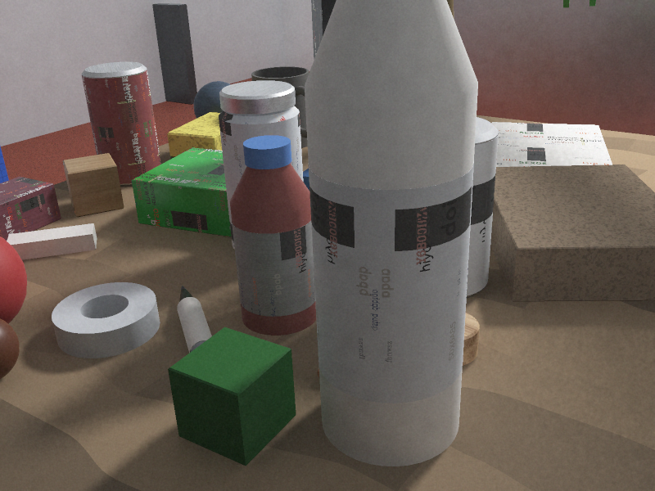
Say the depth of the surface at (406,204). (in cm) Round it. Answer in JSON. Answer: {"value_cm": 29}
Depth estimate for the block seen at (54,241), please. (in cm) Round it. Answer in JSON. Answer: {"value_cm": 59}
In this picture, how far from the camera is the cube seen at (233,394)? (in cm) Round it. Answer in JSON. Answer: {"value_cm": 33}
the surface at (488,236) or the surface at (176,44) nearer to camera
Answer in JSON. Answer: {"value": "surface at (488,236)"}
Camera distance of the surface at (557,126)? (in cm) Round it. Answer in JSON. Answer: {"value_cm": 81}
